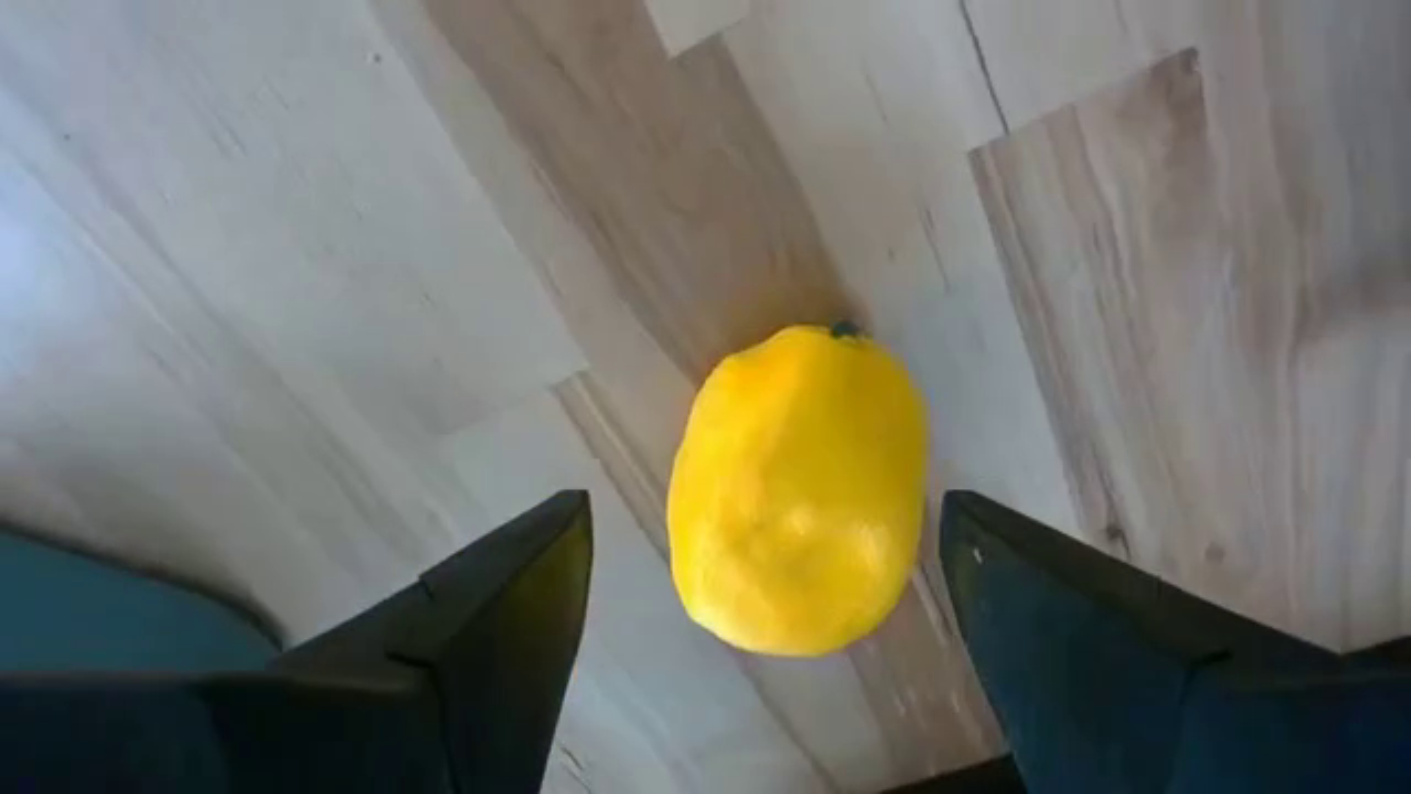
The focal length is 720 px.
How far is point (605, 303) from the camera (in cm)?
15.3
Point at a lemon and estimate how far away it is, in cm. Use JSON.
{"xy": [799, 490], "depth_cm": 12.2}
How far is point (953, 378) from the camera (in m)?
0.161
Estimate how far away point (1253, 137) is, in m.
0.137
